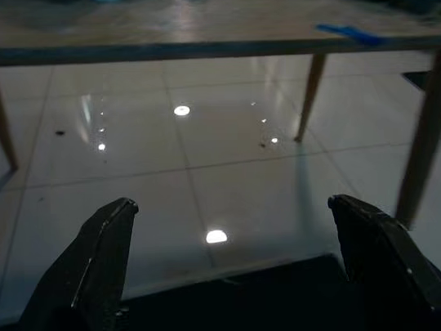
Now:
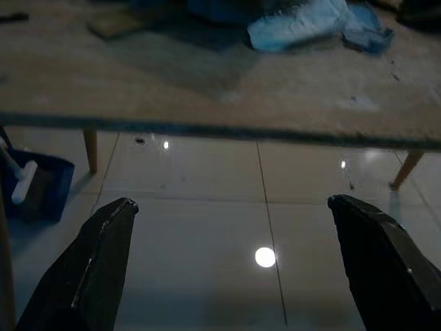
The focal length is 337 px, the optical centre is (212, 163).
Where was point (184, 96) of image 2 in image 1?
[38, 35]
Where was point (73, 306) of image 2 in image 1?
on the gripper
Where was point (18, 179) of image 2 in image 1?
out of view
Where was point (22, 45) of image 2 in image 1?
out of view
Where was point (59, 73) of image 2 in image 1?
out of view
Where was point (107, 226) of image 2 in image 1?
on the gripper
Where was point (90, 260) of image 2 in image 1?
on the gripper
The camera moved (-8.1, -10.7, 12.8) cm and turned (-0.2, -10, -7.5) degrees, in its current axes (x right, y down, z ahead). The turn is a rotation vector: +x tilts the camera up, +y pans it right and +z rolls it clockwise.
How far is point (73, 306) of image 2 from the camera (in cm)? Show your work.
Same point in image 1: it moves with the camera, so can't triangulate
Estimated depth ≈ 6.4 cm
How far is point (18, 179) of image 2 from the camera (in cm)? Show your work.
Same point in image 1: out of view, so can't triangulate
Estimated depth ≈ 100.4 cm
